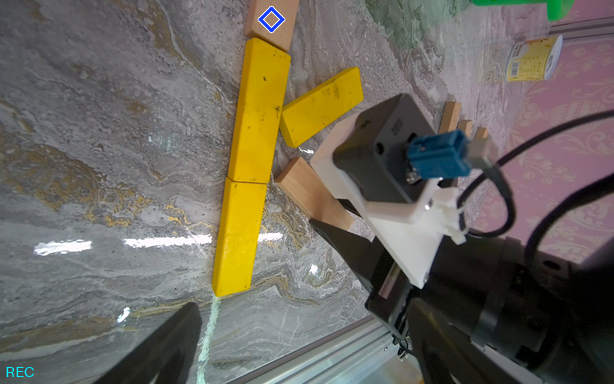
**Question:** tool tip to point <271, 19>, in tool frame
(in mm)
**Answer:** Left 22mm, up 117mm, forward 111mm

